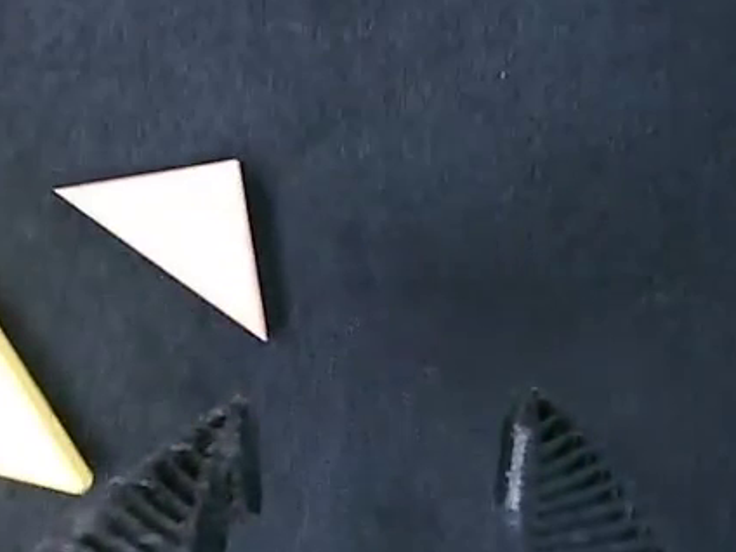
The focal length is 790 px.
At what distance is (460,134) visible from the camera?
161mm

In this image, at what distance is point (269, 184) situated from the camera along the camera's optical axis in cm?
15.9

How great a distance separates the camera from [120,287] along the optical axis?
158 millimetres

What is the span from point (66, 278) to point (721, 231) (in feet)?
0.435

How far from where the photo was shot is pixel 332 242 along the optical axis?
0.160 meters

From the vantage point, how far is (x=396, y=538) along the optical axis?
6.49 inches

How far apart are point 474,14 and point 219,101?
0.174ft

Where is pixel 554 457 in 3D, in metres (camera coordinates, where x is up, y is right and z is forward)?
(-0.026, 0.027, 0.114)

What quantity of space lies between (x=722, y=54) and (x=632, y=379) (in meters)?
0.067

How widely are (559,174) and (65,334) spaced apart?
0.346 ft

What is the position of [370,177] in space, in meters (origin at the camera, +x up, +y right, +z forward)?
(0.020, 0.000, 0.160)

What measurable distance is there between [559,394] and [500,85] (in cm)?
6.4

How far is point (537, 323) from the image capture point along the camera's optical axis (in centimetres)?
16.4

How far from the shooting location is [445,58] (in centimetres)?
16.0

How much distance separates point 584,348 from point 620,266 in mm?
18

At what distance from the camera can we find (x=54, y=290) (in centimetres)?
15.7

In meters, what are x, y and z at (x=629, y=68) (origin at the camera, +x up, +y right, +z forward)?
(0.041, 0.051, 0.162)

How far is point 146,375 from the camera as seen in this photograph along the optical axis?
159mm
